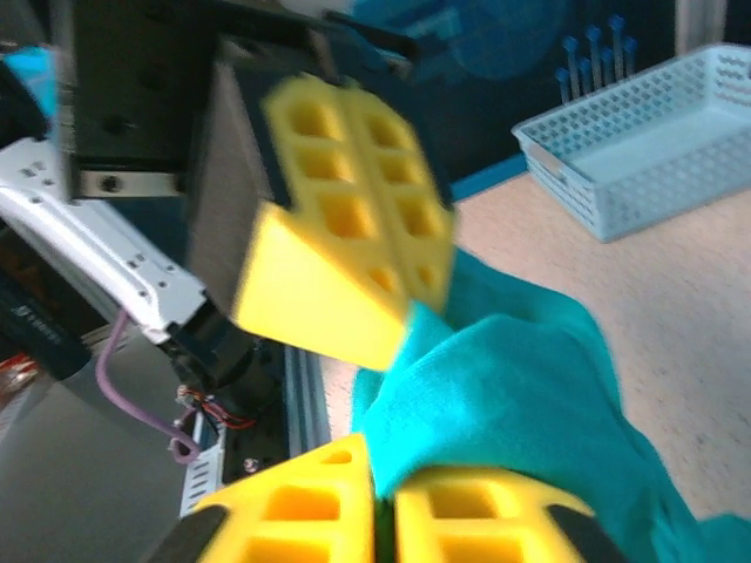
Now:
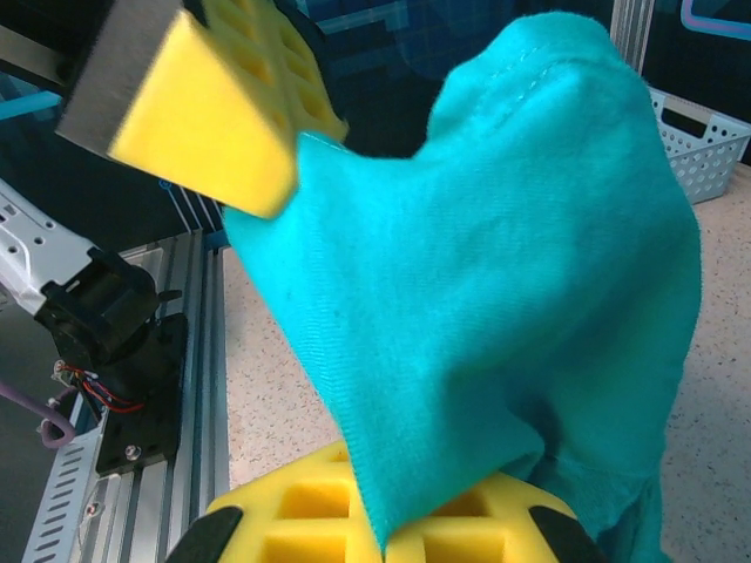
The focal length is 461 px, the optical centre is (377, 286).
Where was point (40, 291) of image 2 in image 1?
[164, 330]
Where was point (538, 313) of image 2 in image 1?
moved
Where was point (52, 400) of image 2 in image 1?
[177, 421]
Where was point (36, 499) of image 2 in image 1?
[176, 509]
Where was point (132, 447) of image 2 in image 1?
[249, 460]
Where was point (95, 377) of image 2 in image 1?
[211, 397]
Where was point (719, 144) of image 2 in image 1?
out of view
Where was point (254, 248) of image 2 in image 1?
moved
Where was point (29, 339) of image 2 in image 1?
[151, 368]
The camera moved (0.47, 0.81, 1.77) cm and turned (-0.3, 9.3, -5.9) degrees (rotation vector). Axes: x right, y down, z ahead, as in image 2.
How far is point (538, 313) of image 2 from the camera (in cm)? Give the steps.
In image 1: it moved, so can't triangulate
Depth ≈ 6.6 cm
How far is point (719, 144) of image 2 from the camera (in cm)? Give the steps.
In image 1: out of view, so can't triangulate
Depth ≈ 49.7 cm
